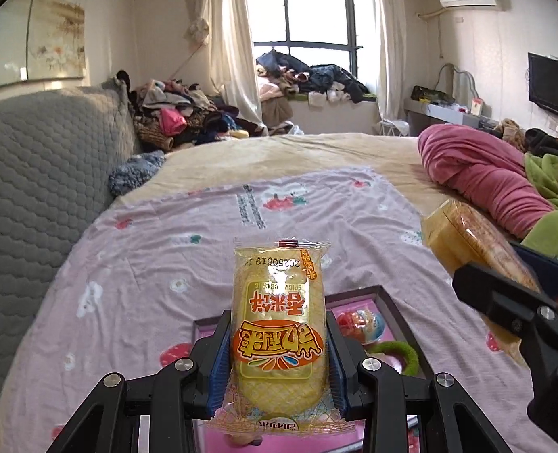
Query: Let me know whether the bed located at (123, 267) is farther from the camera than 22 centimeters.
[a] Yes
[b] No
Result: [a]
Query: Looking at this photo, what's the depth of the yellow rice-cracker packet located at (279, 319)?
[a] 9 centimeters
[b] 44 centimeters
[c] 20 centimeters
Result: [a]
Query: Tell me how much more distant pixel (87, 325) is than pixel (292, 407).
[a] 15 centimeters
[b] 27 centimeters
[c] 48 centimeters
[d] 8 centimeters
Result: [b]
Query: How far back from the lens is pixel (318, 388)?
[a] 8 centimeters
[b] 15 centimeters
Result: [a]
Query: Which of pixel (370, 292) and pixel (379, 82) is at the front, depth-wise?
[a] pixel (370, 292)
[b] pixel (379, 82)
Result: [a]
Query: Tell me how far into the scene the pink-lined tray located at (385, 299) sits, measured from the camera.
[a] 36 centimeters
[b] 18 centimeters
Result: [a]
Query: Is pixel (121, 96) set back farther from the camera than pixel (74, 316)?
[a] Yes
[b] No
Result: [a]
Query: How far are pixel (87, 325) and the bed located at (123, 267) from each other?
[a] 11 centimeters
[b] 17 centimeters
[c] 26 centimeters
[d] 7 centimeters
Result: [b]
